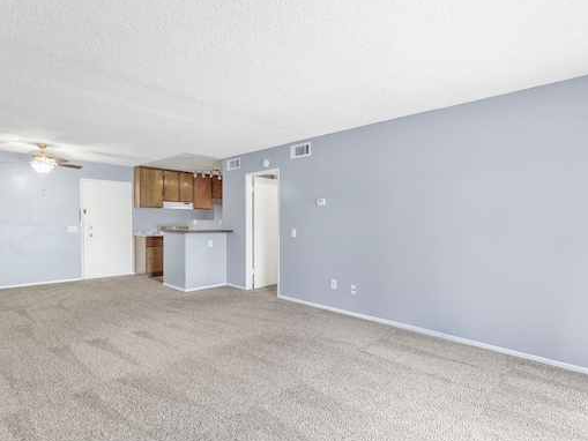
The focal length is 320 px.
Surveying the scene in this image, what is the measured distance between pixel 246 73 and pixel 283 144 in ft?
8.20

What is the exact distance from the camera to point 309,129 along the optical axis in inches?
168

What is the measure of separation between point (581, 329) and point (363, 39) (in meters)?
2.95

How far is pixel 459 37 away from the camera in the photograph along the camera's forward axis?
2.12m

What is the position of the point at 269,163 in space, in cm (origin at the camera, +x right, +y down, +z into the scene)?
(-41, -96, 530)

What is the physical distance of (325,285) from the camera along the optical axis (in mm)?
4559

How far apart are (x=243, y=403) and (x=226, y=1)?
2520 millimetres

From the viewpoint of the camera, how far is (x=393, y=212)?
3.83 m

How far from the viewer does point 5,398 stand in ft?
7.11

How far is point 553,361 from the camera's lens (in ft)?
9.27

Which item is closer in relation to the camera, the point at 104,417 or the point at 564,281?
the point at 104,417

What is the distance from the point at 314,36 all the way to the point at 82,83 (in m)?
2.08

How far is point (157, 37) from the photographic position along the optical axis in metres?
2.06

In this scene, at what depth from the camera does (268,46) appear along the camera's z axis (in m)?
2.20

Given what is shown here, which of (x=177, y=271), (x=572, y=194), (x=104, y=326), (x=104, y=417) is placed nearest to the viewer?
(x=104, y=417)

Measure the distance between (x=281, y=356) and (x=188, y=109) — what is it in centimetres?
272

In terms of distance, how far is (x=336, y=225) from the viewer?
4.39 m

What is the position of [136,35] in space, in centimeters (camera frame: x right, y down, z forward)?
(-102, -120, 203)

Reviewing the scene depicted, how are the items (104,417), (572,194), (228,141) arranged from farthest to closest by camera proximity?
(228,141) > (572,194) > (104,417)

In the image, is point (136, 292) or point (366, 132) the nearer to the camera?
point (366, 132)

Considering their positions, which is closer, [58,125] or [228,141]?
[58,125]

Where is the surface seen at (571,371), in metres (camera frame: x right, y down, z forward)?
(2.35, 1.28, 2.73)

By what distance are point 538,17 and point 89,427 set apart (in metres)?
3.66
